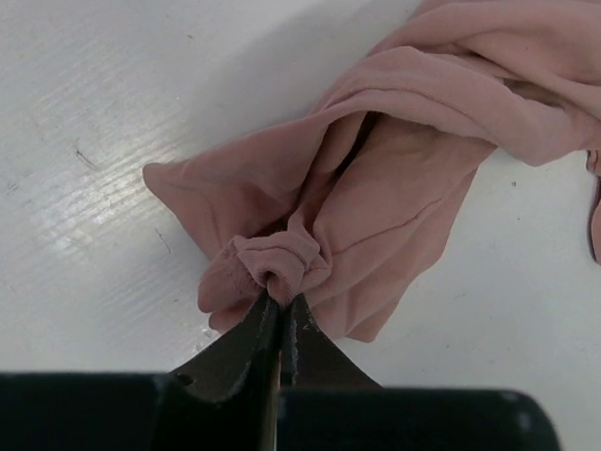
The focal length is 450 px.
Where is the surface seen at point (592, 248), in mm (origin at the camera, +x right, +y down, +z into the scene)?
(197, 15, 299)

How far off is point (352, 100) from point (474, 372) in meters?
0.215

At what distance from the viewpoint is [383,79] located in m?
0.171

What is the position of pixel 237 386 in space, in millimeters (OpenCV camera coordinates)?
(-10, 25, 70)

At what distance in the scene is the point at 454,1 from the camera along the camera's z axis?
24.1 cm

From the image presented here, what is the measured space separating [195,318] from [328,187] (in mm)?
110

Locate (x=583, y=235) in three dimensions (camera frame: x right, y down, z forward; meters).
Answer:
(0.189, 0.007, 0.296)

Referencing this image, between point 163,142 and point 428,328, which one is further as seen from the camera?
point 428,328

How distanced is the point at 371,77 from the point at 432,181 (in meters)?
0.055

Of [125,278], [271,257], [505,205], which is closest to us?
[271,257]

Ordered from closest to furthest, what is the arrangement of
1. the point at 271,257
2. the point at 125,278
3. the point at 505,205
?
the point at 271,257 < the point at 125,278 < the point at 505,205

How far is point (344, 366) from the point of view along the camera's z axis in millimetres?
84

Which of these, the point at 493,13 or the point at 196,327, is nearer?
the point at 493,13

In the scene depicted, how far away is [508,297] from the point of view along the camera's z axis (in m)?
0.291

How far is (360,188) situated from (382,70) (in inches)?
1.87

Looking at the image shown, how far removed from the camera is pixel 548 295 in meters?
0.297

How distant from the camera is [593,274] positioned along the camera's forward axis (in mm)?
302

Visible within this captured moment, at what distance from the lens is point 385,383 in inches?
11.08

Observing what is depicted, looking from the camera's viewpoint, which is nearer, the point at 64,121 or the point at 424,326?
the point at 64,121

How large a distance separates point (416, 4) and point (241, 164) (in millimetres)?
140

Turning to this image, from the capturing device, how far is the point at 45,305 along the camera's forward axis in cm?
23.2

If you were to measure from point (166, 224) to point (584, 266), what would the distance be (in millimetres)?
272

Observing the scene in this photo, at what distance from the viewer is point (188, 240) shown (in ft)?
0.797
